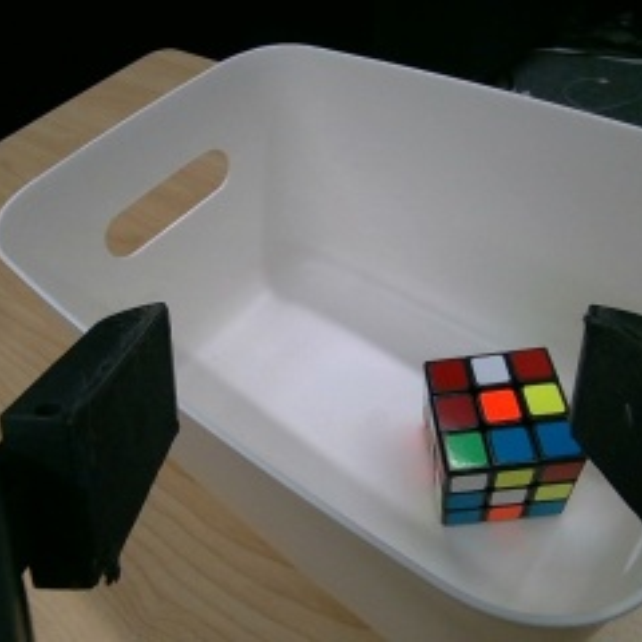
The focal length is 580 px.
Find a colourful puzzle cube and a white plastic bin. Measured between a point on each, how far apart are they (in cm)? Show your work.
Colourful puzzle cube: at (509, 458), depth: about 23.0 cm
White plastic bin: at (434, 209), depth: about 30.8 cm
Gap in the image plane: about 11.4 cm
Depth gap = 30.8 - 23.0 = 7.8 cm
Distance = sqrt(gap in the image plane^2 + depth gap^2) = sqrt(11.4^2 + 7.8^2) = 13.8 cm
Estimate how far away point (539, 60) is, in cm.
178.8
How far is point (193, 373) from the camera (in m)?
0.35
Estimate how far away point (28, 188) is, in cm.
23.9
